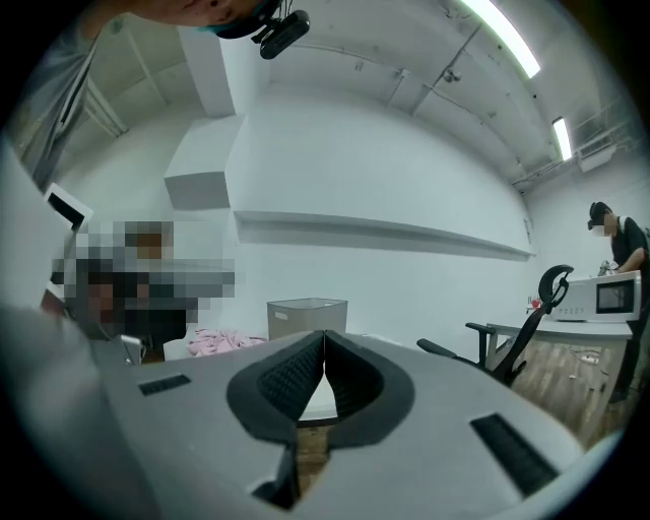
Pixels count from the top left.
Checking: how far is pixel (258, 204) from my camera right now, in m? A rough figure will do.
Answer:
Approx. 0.80 meters
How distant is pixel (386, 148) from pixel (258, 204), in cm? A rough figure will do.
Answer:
Approx. 110 centimeters
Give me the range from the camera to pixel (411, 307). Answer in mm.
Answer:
Approx. 1039 millimeters
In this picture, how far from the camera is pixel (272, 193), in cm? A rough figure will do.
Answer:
Approx. 83 centimeters
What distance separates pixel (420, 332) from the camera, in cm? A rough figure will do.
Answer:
Approx. 102 centimeters
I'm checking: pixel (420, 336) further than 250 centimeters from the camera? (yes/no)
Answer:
No
